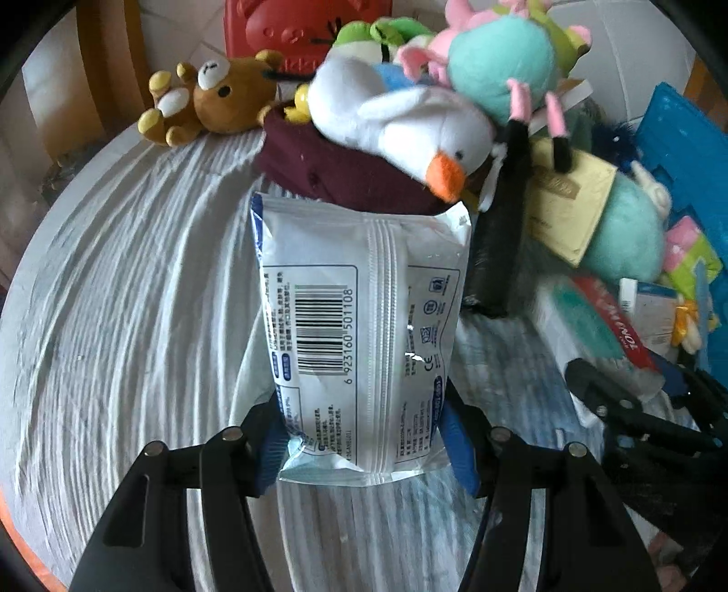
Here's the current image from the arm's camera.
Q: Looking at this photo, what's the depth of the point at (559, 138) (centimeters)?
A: around 14.1 centimeters
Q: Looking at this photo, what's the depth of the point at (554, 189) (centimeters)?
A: around 16.8 centimeters
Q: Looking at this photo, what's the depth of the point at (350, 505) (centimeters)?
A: around 11.7 centimeters
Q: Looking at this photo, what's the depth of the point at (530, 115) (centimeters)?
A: around 13.1 centimeters
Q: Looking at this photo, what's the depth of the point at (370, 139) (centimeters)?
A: around 13.6 centimeters
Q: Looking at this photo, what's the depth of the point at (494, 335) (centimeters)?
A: around 16.9 centimeters
